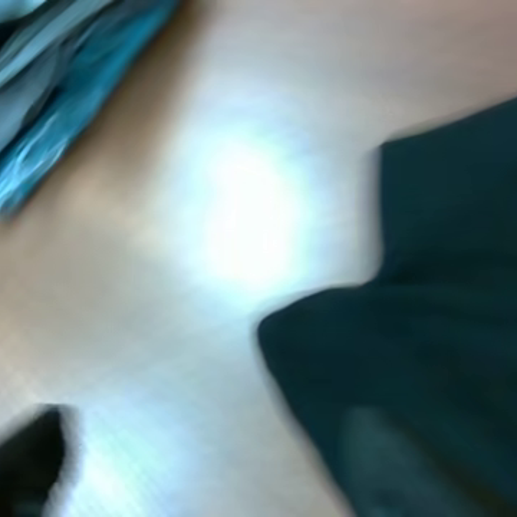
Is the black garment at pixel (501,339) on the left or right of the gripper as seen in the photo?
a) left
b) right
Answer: b)
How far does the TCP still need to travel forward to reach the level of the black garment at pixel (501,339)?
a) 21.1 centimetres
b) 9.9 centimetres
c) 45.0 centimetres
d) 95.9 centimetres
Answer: b)
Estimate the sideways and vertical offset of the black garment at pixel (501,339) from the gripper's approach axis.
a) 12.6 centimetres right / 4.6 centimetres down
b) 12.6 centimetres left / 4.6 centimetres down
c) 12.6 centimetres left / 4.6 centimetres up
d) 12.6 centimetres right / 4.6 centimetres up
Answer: a)
